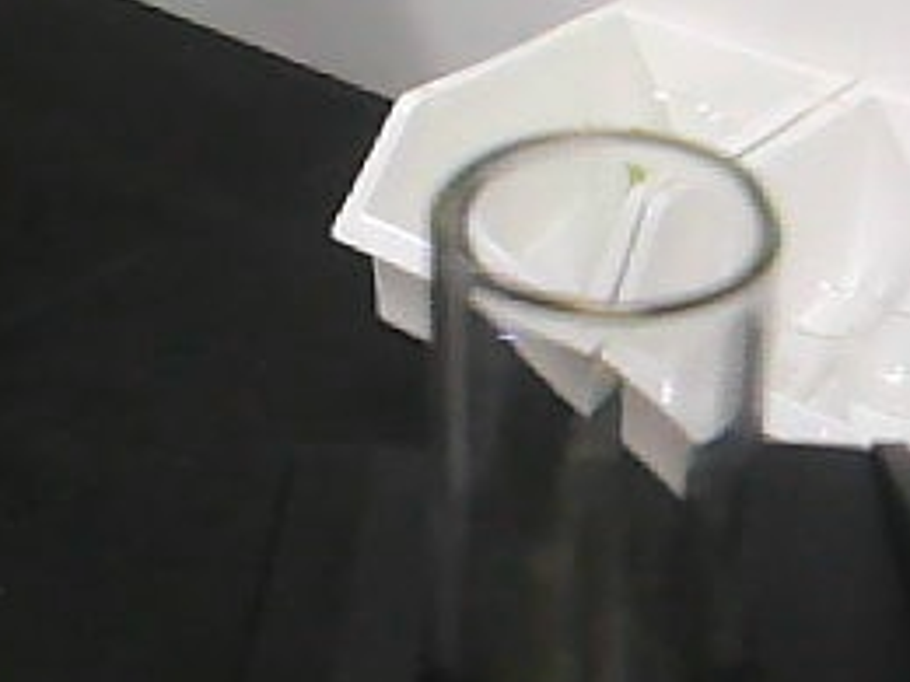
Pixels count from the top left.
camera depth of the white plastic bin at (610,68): 39 inches
